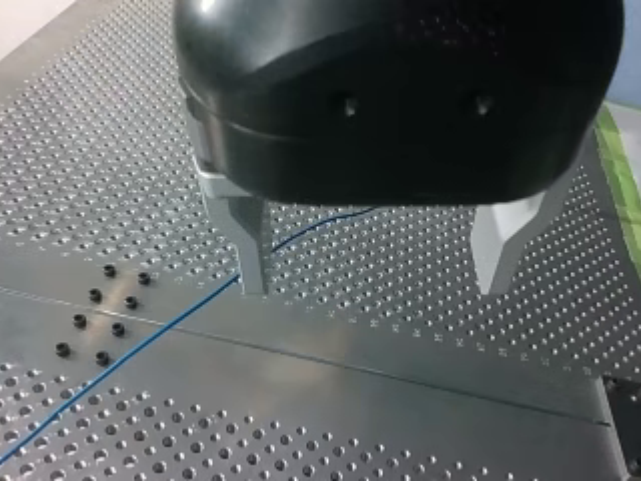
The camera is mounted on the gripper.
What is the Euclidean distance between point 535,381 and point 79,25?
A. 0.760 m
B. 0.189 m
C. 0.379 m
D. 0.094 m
A.
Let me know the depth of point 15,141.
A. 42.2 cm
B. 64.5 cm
B.
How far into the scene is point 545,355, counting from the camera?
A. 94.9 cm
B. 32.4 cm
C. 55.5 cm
C.
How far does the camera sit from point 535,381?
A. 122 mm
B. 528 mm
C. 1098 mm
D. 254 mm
B.
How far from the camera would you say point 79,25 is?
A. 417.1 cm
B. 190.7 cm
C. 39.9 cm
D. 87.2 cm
D.
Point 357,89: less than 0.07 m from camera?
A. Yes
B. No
B.
